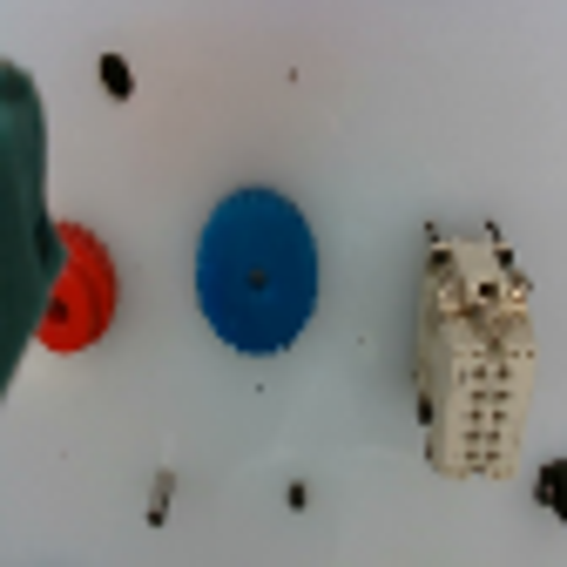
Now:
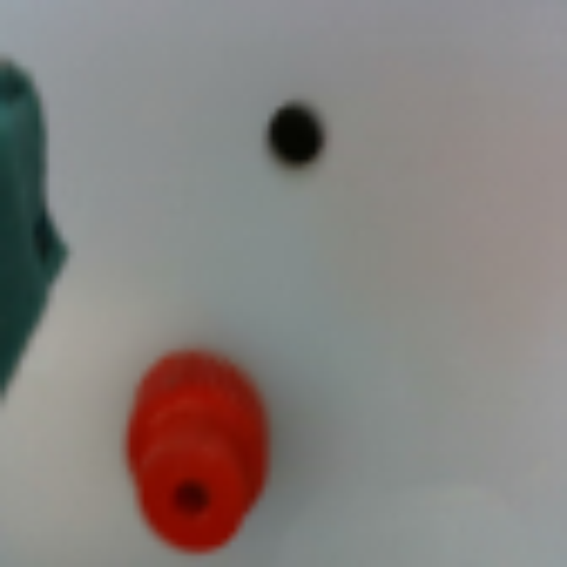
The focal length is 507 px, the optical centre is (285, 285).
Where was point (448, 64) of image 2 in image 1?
out of view
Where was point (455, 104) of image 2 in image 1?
out of view
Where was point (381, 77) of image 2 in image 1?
out of view
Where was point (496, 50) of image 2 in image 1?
out of view
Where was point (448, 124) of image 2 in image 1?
out of view
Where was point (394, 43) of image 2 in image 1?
out of view
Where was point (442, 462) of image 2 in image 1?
out of view
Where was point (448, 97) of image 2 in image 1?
out of view
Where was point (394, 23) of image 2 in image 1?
out of view
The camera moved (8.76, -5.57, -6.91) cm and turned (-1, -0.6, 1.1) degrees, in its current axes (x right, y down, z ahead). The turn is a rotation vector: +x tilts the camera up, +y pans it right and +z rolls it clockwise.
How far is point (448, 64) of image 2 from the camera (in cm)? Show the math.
Match in image 1: out of view, so can't triangulate
Depth by eye ~ 27.1 cm
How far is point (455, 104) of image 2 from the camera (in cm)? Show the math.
Match in image 1: out of view, so can't triangulate
Depth by eye ~ 27.7 cm
